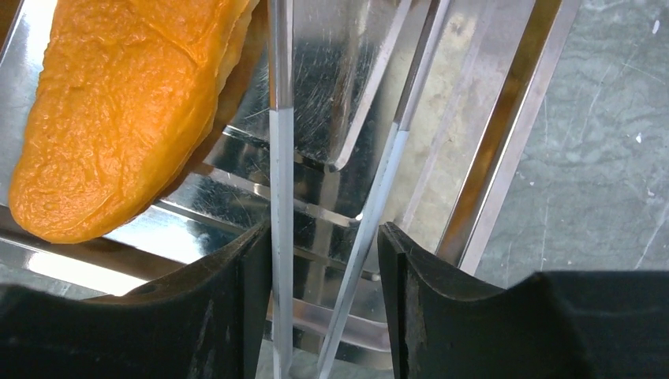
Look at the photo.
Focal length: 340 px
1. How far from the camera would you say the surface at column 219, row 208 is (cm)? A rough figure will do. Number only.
17
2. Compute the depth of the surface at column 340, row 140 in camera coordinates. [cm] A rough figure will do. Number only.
17
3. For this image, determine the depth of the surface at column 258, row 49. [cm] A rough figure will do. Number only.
16
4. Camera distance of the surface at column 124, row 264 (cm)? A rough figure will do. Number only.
15
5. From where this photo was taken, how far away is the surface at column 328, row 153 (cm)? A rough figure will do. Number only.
17
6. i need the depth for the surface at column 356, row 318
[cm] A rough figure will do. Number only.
18
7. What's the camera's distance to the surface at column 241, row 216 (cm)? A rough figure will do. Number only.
17
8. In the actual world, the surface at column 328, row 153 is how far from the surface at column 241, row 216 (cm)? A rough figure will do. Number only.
5
